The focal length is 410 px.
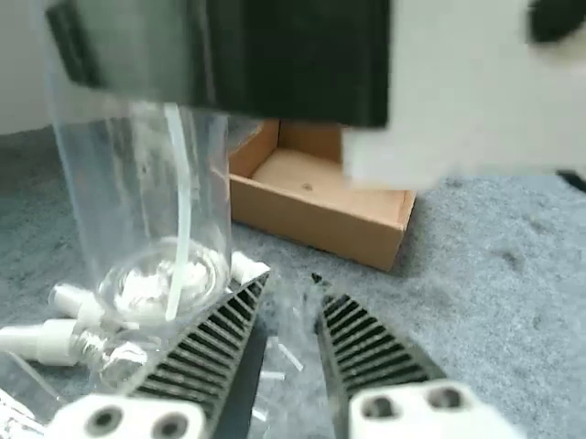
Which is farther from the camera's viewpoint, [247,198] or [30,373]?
[247,198]

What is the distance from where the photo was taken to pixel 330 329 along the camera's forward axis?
4.18 inches

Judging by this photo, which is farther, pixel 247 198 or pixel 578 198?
pixel 578 198

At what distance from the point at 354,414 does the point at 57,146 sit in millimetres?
422

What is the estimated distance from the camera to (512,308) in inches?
12.08

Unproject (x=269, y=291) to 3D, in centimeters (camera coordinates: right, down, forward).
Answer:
(-0.7, 2.2, 12.4)

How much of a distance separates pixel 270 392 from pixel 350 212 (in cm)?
13.6

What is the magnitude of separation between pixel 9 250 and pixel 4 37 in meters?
0.212

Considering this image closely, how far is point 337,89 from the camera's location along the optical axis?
0.052m

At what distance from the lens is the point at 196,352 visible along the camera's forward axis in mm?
97

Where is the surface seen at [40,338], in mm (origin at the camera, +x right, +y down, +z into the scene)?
(-129, 62, 212)

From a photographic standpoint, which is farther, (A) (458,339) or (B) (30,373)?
(A) (458,339)

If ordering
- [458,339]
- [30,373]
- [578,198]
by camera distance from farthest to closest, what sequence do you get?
[578,198]
[458,339]
[30,373]

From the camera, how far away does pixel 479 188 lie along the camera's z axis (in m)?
0.454

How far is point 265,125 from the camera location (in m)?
0.428

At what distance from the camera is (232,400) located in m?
0.089

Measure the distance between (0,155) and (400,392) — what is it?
42.4 cm

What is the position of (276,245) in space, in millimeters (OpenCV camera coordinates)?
(-13, 22, 330)

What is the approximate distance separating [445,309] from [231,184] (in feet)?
0.602

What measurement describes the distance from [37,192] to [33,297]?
12.2 cm

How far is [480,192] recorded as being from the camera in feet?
1.466

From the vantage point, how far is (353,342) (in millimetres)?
100

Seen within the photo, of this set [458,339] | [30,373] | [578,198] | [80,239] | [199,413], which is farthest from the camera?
[578,198]
